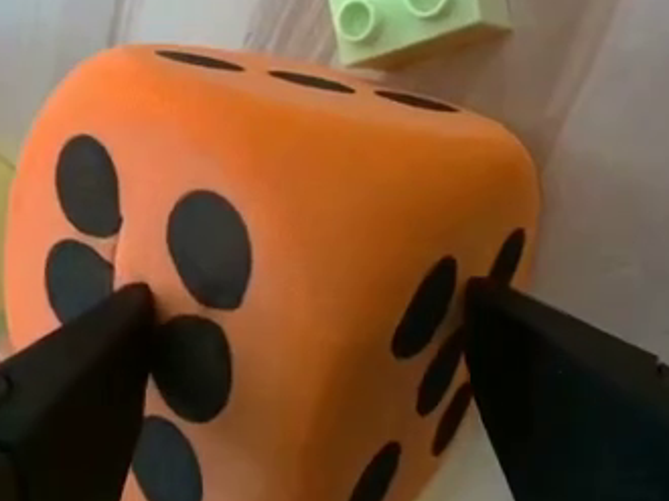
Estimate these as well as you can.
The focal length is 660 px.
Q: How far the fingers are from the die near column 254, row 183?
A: about 3.2 cm
